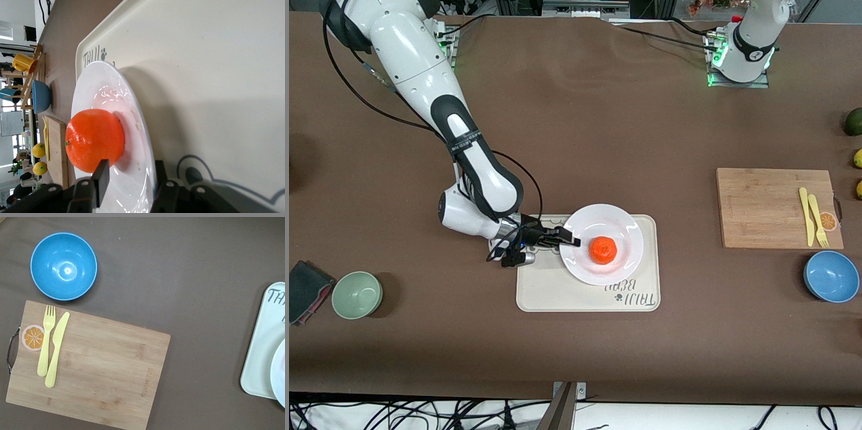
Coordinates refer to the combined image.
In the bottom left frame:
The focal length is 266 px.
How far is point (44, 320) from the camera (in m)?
0.577
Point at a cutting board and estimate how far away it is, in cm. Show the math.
Position in the image: (92, 377)
Opposite edges: (17, 351), (157, 385)
Size in the image = sqrt((157 - 17)^2 + (385 - 351)^2) = 144 px
Real size: about 32.3 cm
Distance = focal length * real size / size in the image = 266 * 32.3 / 144 = 59.7 cm
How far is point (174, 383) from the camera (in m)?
0.618
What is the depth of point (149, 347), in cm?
59.3
